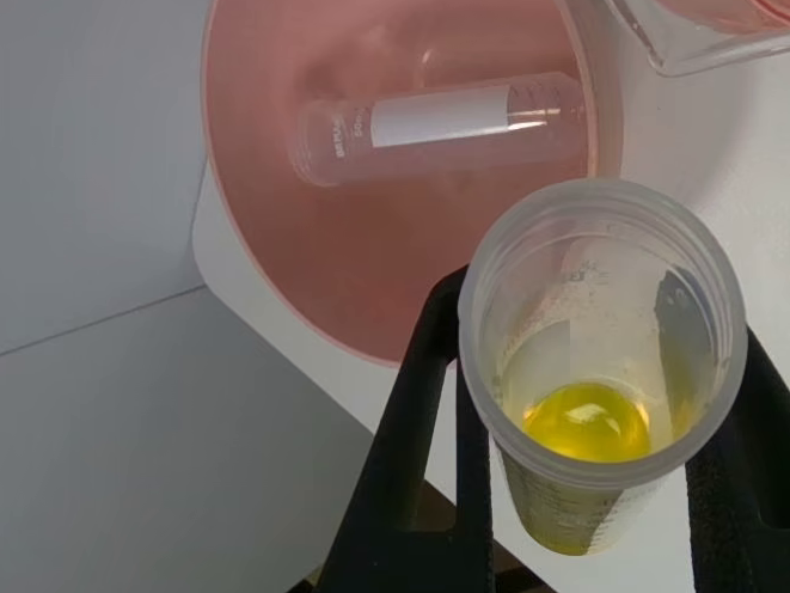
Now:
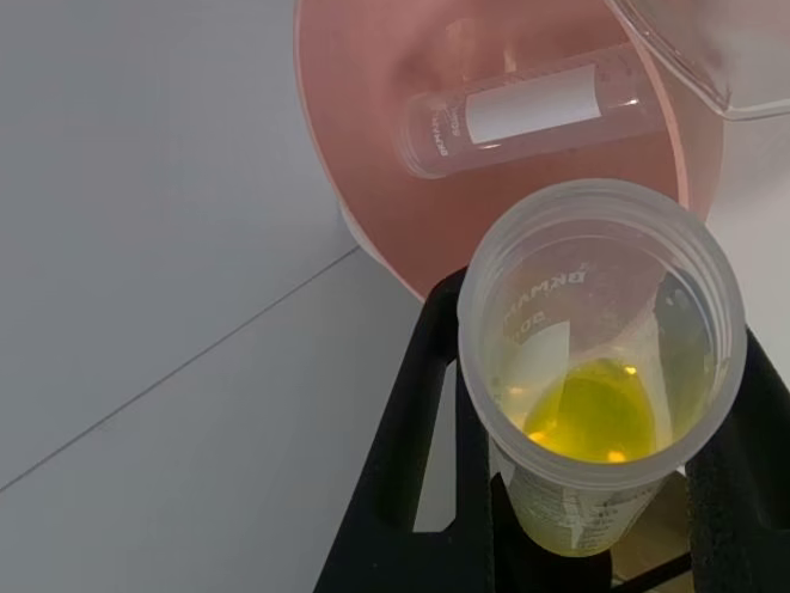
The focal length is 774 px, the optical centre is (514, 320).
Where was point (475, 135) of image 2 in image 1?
[378, 141]
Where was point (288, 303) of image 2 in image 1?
[112, 328]
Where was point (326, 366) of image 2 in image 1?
[136, 415]
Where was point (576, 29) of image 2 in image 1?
[487, 71]
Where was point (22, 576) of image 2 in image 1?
out of view
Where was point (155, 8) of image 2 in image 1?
out of view
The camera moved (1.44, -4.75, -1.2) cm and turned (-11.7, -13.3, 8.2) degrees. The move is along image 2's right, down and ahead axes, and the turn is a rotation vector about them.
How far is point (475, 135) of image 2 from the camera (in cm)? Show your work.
Same point in image 1: (378, 141)
Lens distortion: small
Corrected for the turn = (378, 141) rotated by (11.7, 13.3, -8.2) degrees = (519, -21)
Parallax in y = -21 - 135 = -156 px
Pixels from centre = -21 - 320 = -341 px
Depth = (focal length · move down - pixels from centre · move ahead) / parallax = (774 · (-4.75) - (-341) · (-1.2)) / (-156) = (-3676.5 - 409.2) / (-156) = -4085.7 / (-156) = 26.2 cm
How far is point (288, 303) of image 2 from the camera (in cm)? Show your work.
Same point in image 1: (112, 328)
Lens distortion: small
Corrected for the turn = (112, 328) rotated by (11.7, 13.3, -8.2) degrees = (310, 215)
Parallax in y = 215 - 303 = -88 px
Pixels from centre = 215 - 320 = -105 px
Depth = (focal length · move down - pixels from centre · move ahead) / parallax = (774 · (-4.75) - (-105) · (-1.2)) / (-88) = (-3676.5 - 126) / (-88) = -3802.5 / (-88) = 43.2 cm
